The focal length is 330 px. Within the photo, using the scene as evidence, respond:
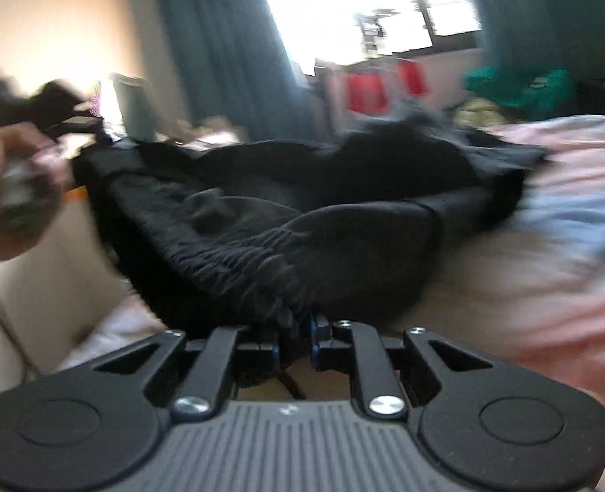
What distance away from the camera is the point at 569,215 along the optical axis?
0.32 meters

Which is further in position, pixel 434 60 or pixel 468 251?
pixel 434 60

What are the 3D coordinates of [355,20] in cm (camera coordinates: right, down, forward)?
(22.5, -92.5, 114.7)

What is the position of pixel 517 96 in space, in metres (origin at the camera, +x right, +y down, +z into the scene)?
(1.057, -0.712, 1.262)

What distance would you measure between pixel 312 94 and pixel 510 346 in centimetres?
202.8

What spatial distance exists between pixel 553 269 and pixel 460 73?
5.696ft

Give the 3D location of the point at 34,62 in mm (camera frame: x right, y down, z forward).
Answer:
(-1330, -902, 1064)

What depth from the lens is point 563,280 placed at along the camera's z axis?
9.42 inches

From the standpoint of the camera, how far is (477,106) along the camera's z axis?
1372 millimetres

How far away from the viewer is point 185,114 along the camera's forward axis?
6.982 feet

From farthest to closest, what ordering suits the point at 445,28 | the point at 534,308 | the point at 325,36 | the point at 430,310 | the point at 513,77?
the point at 325,36, the point at 445,28, the point at 513,77, the point at 430,310, the point at 534,308

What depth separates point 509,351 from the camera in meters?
0.21

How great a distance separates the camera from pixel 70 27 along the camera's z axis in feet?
4.00

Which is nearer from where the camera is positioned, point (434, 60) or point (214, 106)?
point (434, 60)

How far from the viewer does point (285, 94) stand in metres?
1.88

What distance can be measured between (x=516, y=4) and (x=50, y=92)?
2.00m

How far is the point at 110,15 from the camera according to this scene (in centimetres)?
146.2

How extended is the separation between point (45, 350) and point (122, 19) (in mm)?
1978

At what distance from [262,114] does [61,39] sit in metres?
1.35

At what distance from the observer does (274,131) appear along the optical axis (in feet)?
6.62

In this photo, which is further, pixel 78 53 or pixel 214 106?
pixel 214 106

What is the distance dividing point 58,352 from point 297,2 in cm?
240.9

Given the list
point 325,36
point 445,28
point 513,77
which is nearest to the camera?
point 513,77
